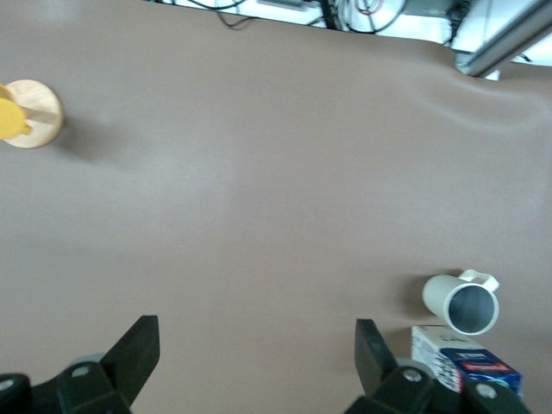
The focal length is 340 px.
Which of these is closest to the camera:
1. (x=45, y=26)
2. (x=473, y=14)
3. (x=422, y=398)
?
(x=422, y=398)

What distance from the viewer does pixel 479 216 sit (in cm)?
61.6

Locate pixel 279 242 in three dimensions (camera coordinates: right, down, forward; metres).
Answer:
(0.002, 0.060, 0.623)

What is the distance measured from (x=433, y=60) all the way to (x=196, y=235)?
1.814 ft

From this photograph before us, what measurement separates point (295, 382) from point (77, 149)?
0.60m

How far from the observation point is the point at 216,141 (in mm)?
628

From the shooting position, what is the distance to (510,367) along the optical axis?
0.45 m

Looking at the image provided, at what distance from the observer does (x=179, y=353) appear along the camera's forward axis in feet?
2.05

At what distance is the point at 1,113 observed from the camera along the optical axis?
1.569ft

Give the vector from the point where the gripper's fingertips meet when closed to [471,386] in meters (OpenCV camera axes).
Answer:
(0.068, -0.010, -0.066)

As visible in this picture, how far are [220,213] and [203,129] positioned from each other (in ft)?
0.53

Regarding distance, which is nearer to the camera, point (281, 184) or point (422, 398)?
point (422, 398)

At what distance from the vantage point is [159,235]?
2.063 feet

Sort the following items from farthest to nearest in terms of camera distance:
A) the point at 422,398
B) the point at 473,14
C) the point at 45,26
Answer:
the point at 45,26, the point at 473,14, the point at 422,398

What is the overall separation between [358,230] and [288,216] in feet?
0.43

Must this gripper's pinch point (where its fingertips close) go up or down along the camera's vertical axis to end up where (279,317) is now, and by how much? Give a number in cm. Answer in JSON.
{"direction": "down", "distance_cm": 13.7}

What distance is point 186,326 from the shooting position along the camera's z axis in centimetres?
62.5

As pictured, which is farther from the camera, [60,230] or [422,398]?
[60,230]

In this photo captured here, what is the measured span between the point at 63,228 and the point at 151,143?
9.25 inches

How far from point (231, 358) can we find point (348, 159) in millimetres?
431

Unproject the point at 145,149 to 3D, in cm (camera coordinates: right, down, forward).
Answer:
(-25.3, -11.6, 63.1)

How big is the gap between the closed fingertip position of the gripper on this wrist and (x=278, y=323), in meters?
0.48

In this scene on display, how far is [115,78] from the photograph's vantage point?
0.63 metres

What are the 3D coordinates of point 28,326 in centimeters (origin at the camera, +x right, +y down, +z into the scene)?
(-47.8, 22.1, 63.2)

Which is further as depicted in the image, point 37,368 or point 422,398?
point 37,368

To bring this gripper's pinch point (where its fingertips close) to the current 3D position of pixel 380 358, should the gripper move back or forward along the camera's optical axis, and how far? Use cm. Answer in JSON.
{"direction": "back", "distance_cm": 4.7}

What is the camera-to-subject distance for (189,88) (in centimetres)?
63.1
